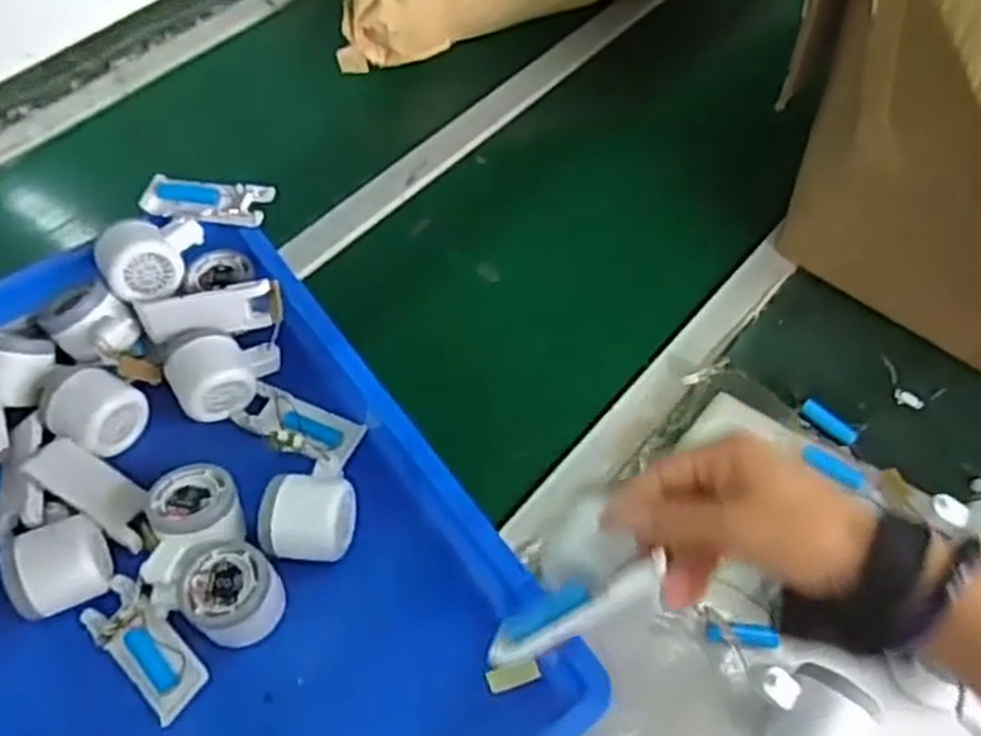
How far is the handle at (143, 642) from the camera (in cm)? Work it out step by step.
Edges: (111, 581), (198, 691)
Actual size ≈ 9.5 cm
Size in the image = √((198 − 111)² + (691 − 581)²) = 140 px
Focal length ≈ 880 px
Distance from the camera = focal length × actual size / size in the image = 880 × 9.5 / 140 = 59.7 cm
